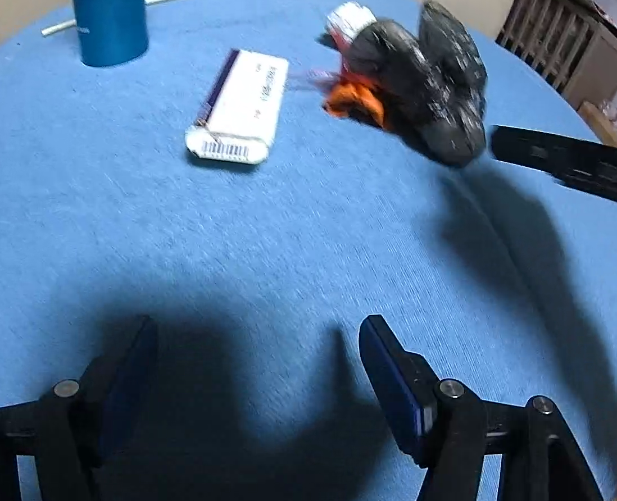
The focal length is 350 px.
Which lies at a shorter distance from the camera: pixel (308, 174) or pixel (22, 296)? -> Pixel (22, 296)
How much distance lies between pixel (22, 296) and pixel (546, 283), point to point, in centimeters? -> 30 cm
At what distance from the camera does pixel (546, 283) appear, in centimeters? -> 19 cm
What's the 3D distance pixel (308, 174) to pixel (75, 118), in centimeters? -> 16 cm
Are the camera and pixel (75, 118) separated by more than 45 cm? Return a boolean. -> False
Please tell me the depth of pixel (189, 415) as seen from the camera. Answer in centimeters. -> 11 cm
Which is the closer of the two, pixel (465, 356) or pixel (448, 270)? -> Pixel (465, 356)
